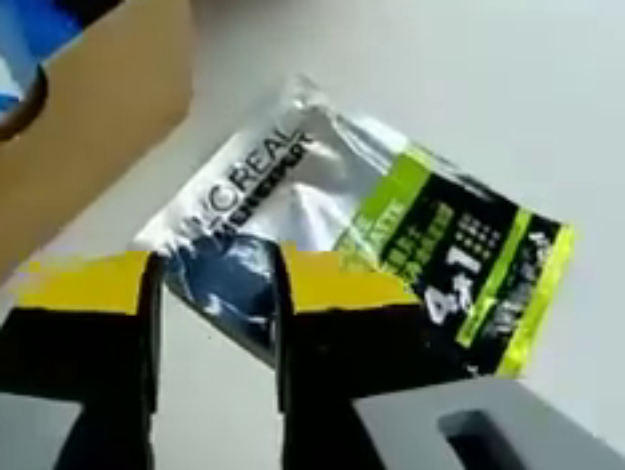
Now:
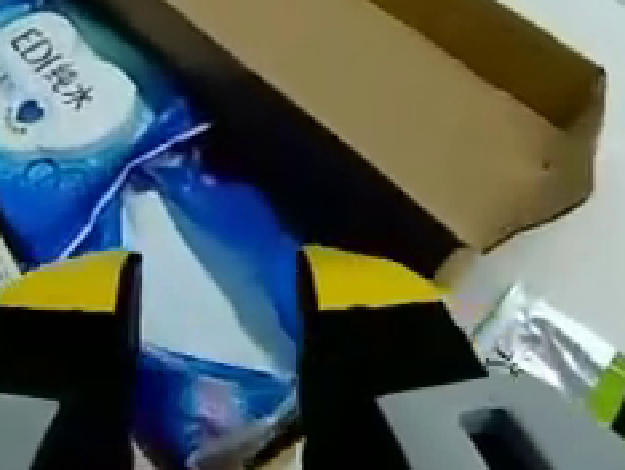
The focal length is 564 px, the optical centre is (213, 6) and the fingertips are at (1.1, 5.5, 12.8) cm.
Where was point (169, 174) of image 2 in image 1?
out of view
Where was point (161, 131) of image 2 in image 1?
out of view
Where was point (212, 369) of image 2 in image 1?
out of view
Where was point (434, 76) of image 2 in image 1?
out of view
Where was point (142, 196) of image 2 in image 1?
out of view
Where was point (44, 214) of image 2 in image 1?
out of view
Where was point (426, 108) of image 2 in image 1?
out of view
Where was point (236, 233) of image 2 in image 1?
[10, 2]
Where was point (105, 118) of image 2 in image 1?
out of view
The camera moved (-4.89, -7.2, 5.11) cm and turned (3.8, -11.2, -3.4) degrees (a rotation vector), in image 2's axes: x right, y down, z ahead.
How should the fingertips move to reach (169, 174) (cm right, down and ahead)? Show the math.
Same point in image 1: out of view, so can't triangulate
Depth by eye ≈ 21.2 cm
Right of the camera ≈ -1.7 cm
Down from the camera ≈ 6.5 cm
From the fingertips = (right, down, depth) - fingertips = (-1.7, 6.5, 21.2) - (1.1, 5.5, 12.8) = (-2.8, 1.0, 8.4) cm
Between the fingers? no
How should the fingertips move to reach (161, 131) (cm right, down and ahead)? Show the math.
Same point in image 1: out of view, so can't triangulate
Depth by eye ≈ 23.1 cm
Right of the camera = (x - centre x) * depth / focal length = (161 - 213) * 23.1 / 564 = -2.1 cm
Down from the camera = (y - centre y) * depth / focal length = (131 - 6) * 23.1 / 564 = 5.1 cm
From the fingertips = (right, down, depth) - fingertips = (-2.1, 5.1, 23.1) - (1.1, 5.5, 12.8) = (-3.2, -0.4, 10.3) cm
Between the fingers? no
